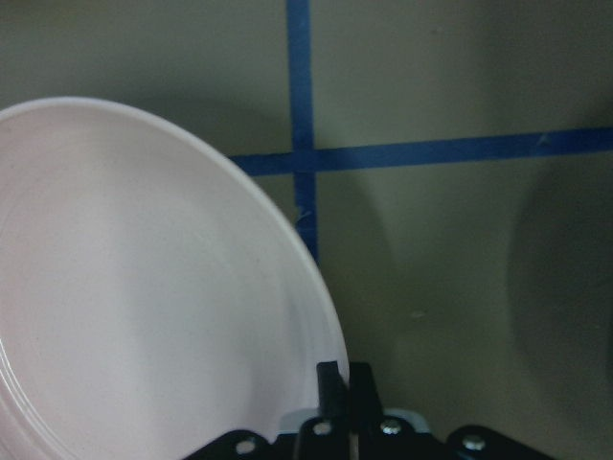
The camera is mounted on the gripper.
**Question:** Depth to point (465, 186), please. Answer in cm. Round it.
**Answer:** 20

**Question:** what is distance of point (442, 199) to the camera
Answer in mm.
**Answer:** 201

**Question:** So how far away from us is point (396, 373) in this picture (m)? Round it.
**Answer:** 0.22

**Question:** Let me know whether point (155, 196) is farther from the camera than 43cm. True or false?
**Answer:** false

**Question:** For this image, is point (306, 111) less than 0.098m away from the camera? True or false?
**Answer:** false

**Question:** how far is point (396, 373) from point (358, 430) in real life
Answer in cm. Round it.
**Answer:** 10

